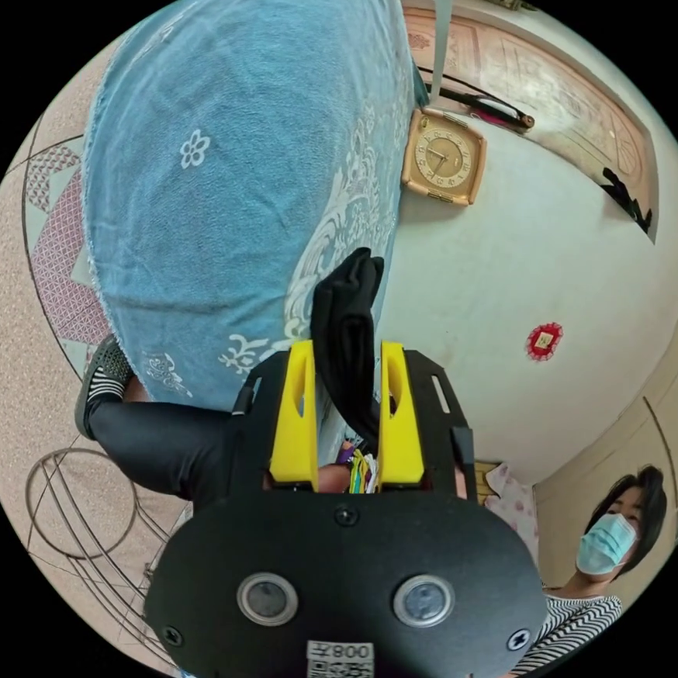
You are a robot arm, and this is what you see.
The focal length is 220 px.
Q1. Find the distance between point (502, 303) and the camera.
A1. 45.1 in.

Q2. What depth does the camera see point (467, 382) at?
A2. 60.4 in.

Q3. Which has the lower depth value, point (487, 211) or point (470, 393)?
A3. Point (487, 211).

Q4. Depth estimate for point (292, 271), please.
A4. 7.2 in.

Q5. Estimate how far from the lens point (263, 338) is.
A5. 8.0 in.

Q6. Is the camera more than 30 in away from point (396, 271)? True or false?
A6. True.

Q7. What is the distance between point (396, 271) and point (292, 271), measured point to point?
A7. 48.9 in.

